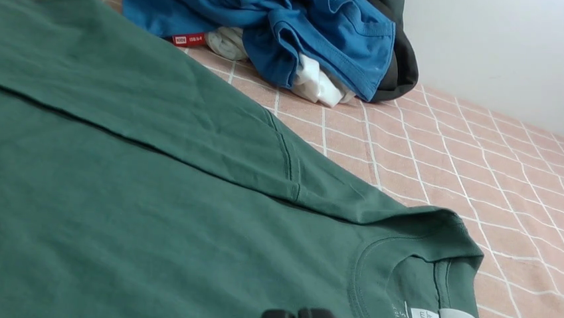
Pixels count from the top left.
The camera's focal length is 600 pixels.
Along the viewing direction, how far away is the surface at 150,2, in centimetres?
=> 59.2 centimetres
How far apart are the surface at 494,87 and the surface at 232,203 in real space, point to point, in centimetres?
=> 51.5 centimetres
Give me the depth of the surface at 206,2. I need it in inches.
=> 22.7 inches
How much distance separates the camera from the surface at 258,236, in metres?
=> 0.391 metres
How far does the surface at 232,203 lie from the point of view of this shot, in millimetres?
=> 410 millimetres
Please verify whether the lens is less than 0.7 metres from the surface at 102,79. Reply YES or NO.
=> YES
